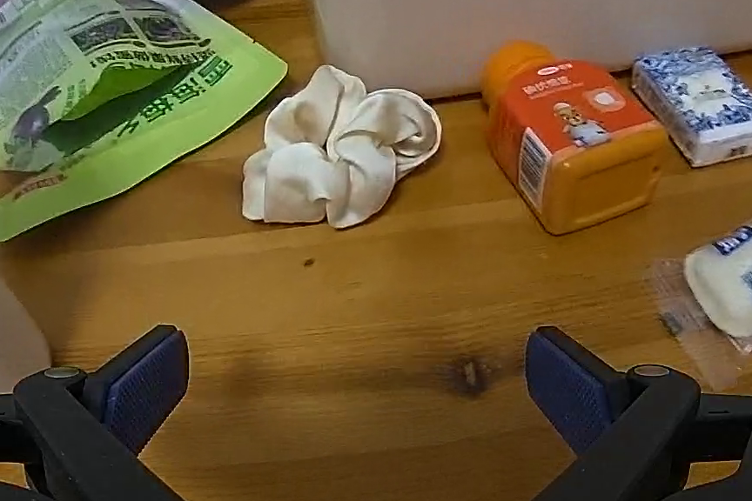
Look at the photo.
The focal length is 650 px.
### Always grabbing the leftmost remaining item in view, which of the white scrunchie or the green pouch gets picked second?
the white scrunchie

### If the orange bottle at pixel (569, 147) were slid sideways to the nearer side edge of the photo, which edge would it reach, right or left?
right

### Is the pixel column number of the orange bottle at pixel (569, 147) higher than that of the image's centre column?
yes

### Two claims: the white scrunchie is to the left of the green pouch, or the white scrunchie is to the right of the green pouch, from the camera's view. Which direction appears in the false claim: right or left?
left

